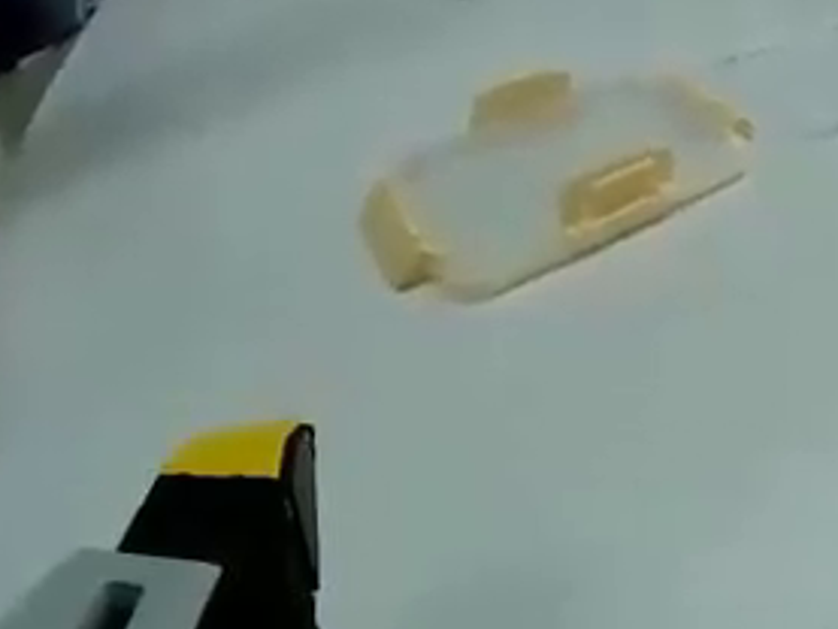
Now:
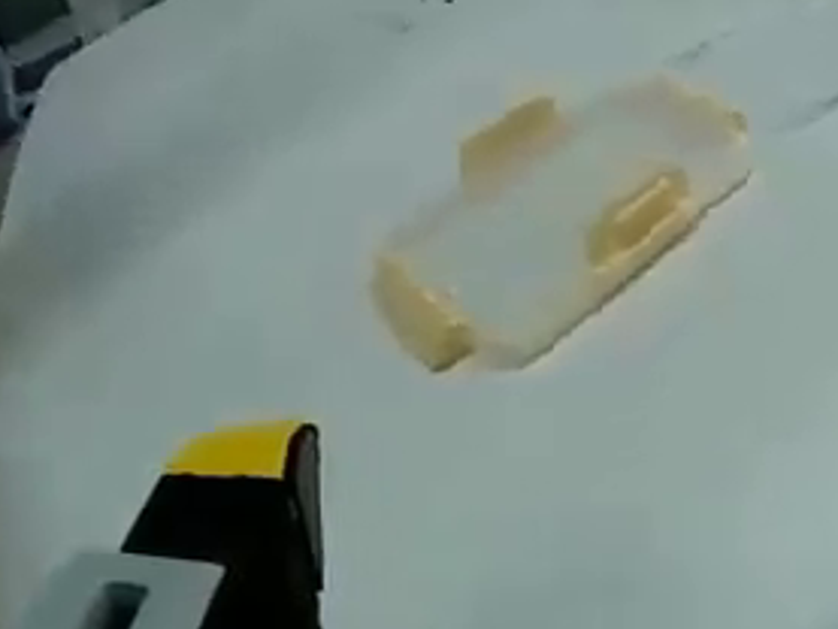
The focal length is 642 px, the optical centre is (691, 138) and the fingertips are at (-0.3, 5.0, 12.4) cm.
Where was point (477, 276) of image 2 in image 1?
[457, 215]
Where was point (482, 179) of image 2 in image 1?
[486, 133]
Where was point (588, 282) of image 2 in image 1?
[559, 239]
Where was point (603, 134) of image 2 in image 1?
[610, 114]
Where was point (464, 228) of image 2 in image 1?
[456, 172]
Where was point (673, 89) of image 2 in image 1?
[689, 88]
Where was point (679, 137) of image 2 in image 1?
[681, 129]
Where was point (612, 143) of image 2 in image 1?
[615, 123]
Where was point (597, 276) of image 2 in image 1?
[568, 236]
